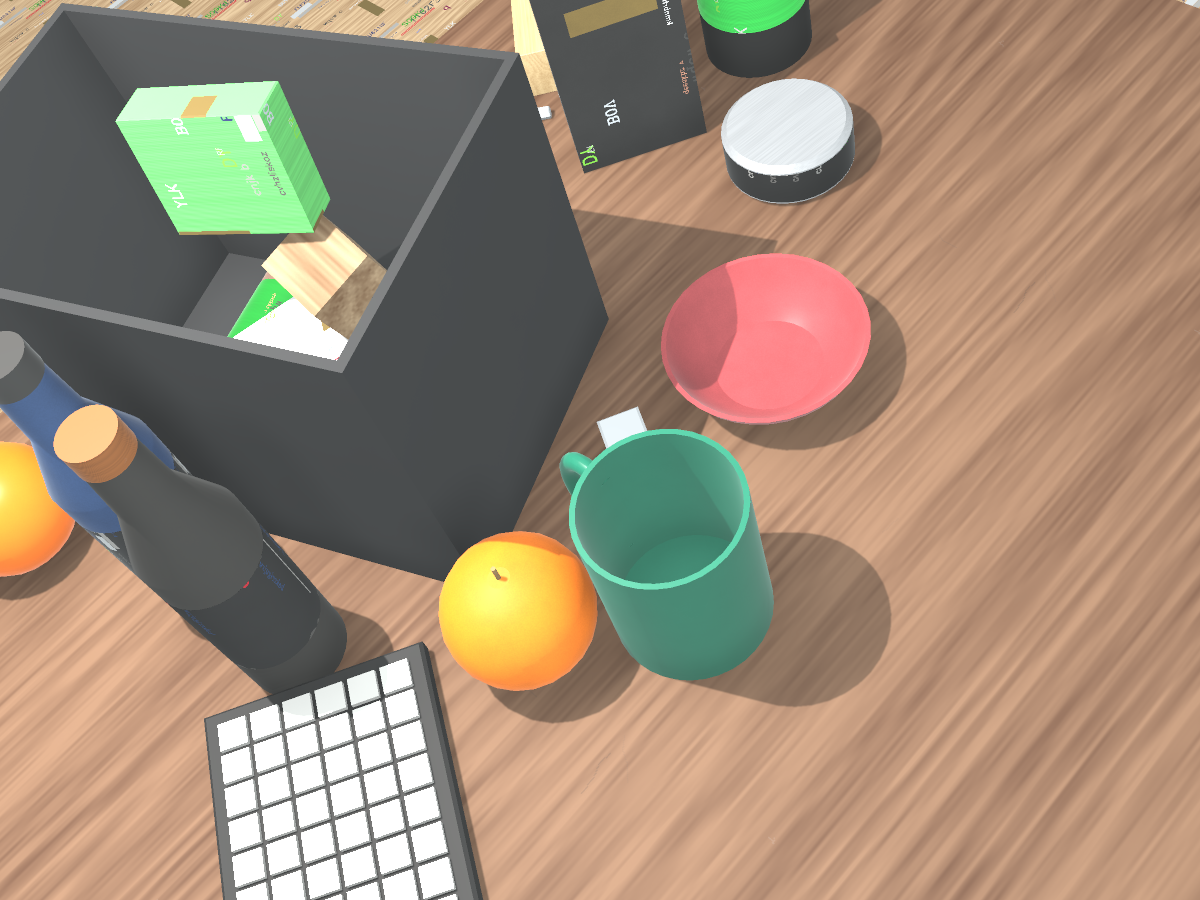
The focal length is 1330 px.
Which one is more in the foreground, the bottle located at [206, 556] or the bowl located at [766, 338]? bottle
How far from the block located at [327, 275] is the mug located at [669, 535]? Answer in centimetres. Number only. 23.6
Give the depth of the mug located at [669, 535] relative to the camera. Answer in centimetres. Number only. 74.2
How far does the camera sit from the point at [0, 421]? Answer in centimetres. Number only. 91.0
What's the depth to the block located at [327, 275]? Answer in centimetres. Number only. 71.7
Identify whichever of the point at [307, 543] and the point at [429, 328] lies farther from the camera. point at [307, 543]
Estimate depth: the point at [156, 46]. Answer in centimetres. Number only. 76.4
